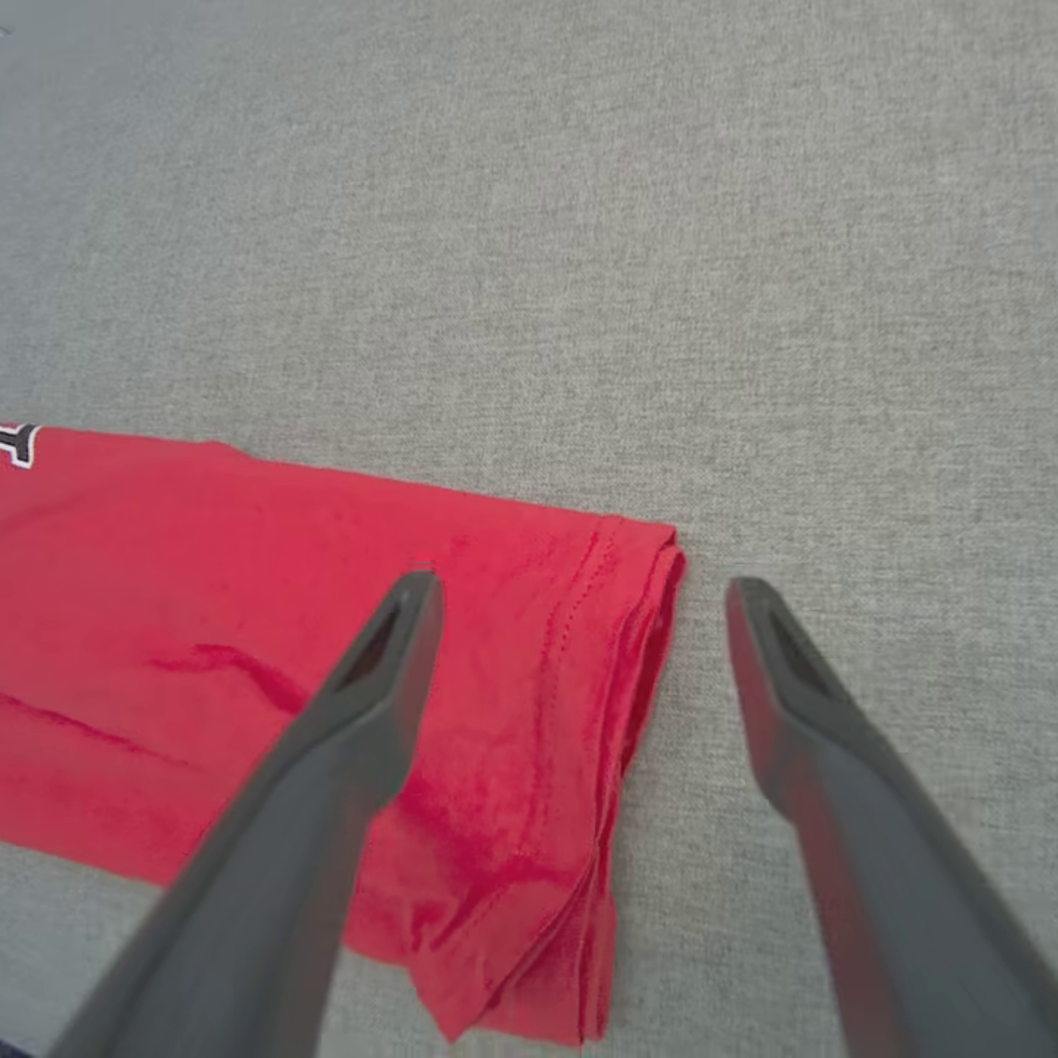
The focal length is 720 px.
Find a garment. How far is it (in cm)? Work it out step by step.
Pixel: (69, 600)
Opposite edges: (123, 874), (201, 444)
Size in pixels = √((201 − 123)² + (874 − 444)²) = 437 px
Real size ≈ 13.3 cm
Depth = focal length × real size ÷ size in pixels = 720 × 13.3 ÷ 437 = 21.9 cm
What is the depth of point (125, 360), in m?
0.263
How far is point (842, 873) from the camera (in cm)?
6.9
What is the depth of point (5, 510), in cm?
24.2
